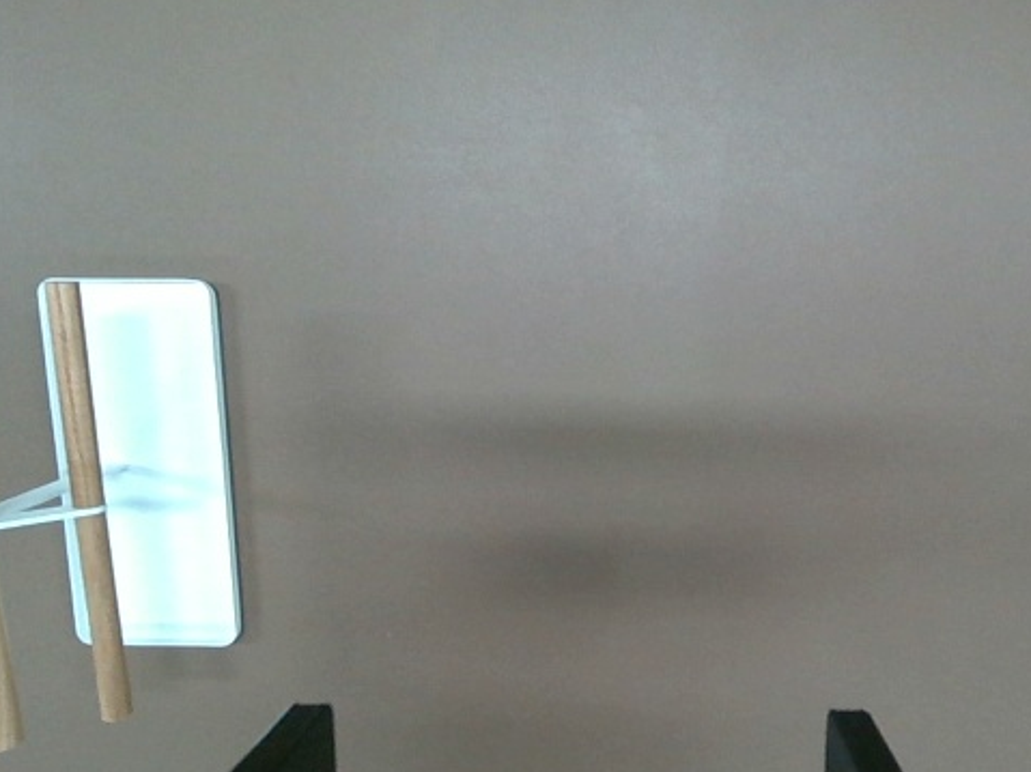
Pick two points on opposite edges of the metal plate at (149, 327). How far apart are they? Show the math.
True size ~ 23.8 cm
Edges: (136, 279), (202, 645)
Apparent size = sqrt((202 - 136)**2 + (645 - 279)**2) = 372 px
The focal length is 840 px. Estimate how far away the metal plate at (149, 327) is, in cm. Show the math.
Depth = focal length * true size / apparent size = 840 * 23.8 / 372 = 53.7 cm
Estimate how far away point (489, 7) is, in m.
0.483
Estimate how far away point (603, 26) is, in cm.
48.4
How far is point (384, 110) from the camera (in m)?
0.494
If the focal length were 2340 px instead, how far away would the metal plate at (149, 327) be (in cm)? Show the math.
Depth = focal length * true size / apparent size = 2340 * 23.8 / 372 = 149.7 cm
